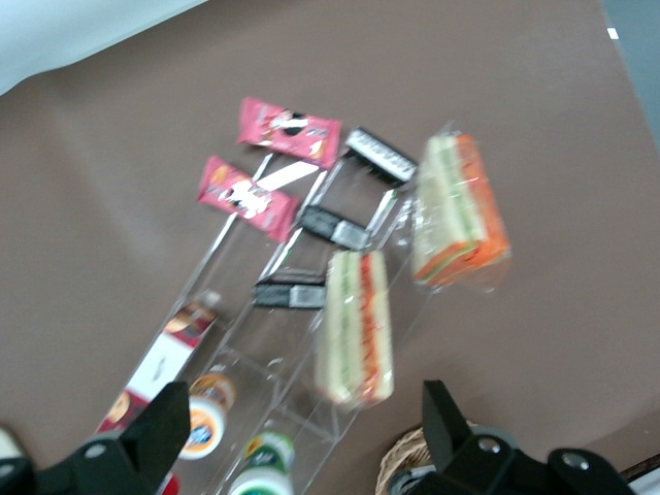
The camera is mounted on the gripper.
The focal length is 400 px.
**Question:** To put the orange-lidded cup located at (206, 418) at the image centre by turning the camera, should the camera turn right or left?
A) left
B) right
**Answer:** A)

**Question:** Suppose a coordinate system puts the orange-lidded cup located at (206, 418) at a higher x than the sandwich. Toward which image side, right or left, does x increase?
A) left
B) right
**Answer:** A)

